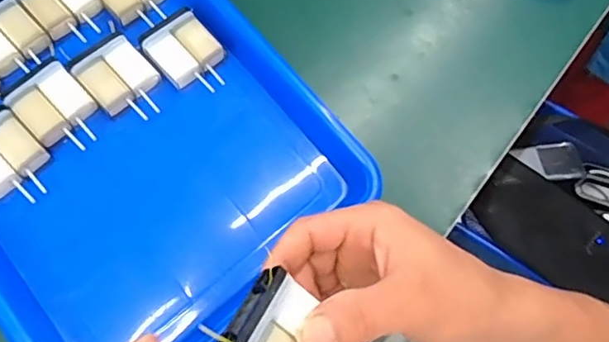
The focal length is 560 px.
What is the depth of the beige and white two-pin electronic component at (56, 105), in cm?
40.1
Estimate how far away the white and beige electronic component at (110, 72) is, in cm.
41.6
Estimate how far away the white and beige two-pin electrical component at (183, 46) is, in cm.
43.0
